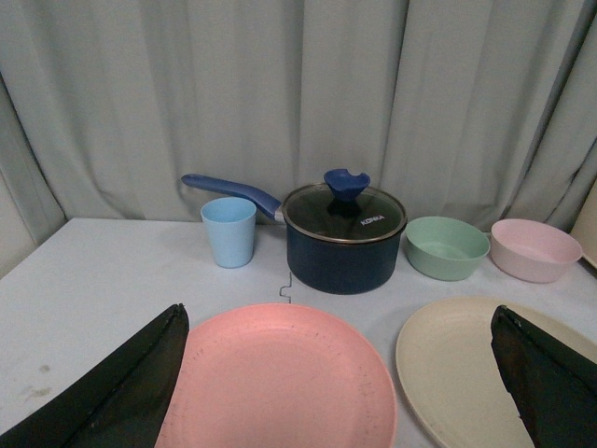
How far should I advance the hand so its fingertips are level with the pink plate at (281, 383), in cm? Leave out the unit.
17.3

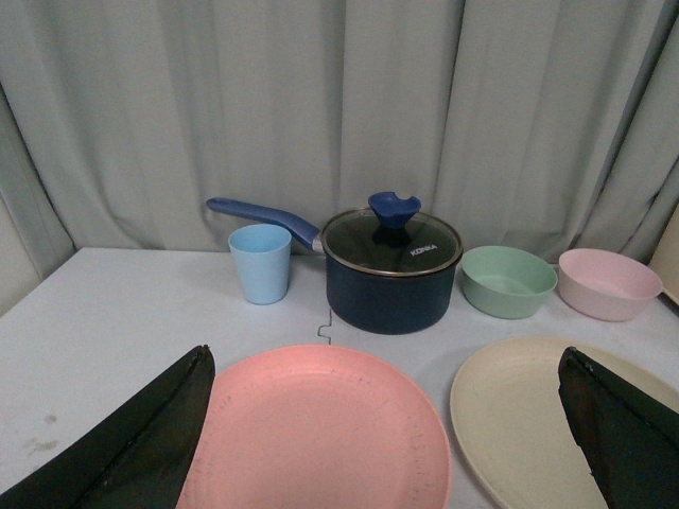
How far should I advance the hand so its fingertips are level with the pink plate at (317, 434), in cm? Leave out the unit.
17.3

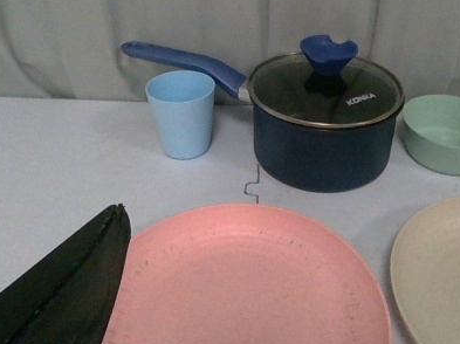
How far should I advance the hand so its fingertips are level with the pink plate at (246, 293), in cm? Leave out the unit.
18.2

